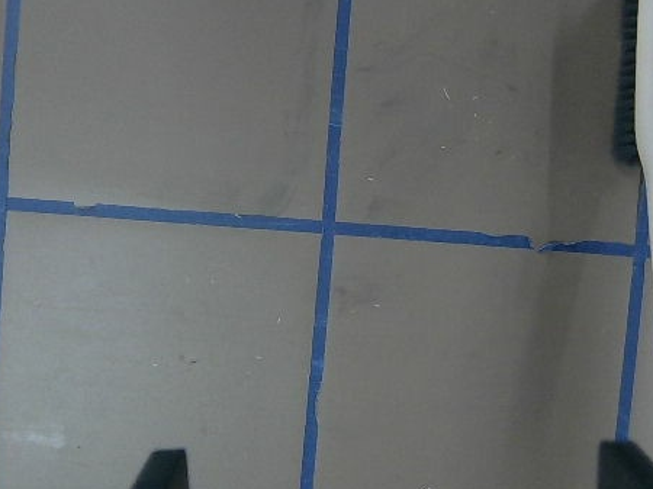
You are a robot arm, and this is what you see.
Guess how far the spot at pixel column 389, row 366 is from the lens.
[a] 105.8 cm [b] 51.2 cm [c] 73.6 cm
b
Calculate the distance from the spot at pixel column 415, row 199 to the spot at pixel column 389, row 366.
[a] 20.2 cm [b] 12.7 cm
b
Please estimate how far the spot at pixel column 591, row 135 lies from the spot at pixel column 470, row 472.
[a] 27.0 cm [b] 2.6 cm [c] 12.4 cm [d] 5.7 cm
a
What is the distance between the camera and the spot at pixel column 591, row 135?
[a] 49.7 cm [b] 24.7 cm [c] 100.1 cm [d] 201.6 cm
a
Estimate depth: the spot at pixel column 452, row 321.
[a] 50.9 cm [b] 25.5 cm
a
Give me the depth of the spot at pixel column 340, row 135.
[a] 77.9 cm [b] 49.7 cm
b
